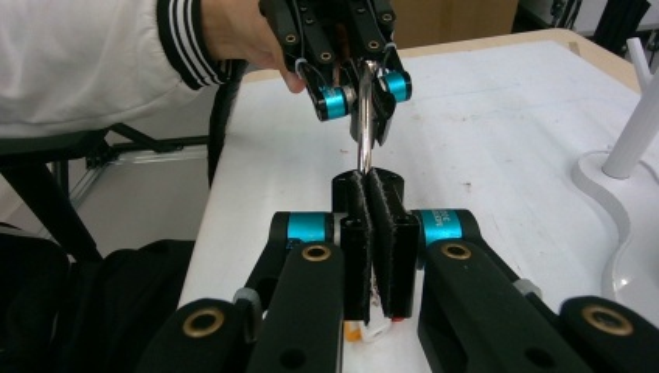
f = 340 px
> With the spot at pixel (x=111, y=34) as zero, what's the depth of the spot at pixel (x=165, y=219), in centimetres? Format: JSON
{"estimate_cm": 117}
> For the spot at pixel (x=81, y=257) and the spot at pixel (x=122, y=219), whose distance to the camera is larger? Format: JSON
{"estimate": "spot at pixel (x=122, y=219)"}
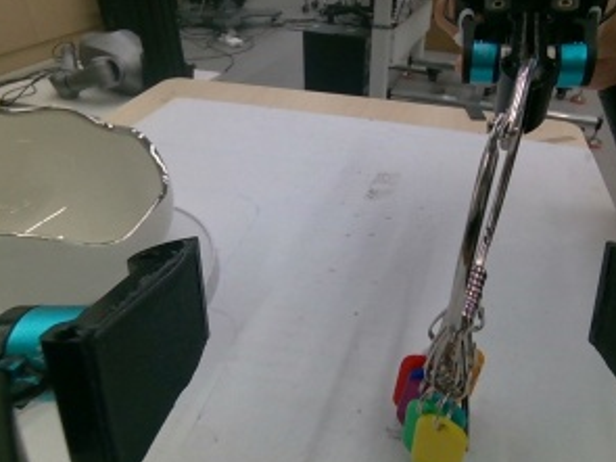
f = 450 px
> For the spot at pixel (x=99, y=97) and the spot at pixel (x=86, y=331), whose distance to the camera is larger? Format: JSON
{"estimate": "spot at pixel (x=99, y=97)"}
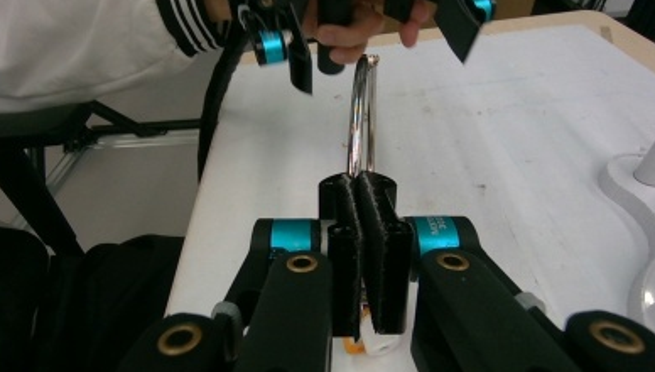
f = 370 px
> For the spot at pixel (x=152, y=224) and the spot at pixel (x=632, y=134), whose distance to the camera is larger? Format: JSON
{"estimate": "spot at pixel (x=152, y=224)"}
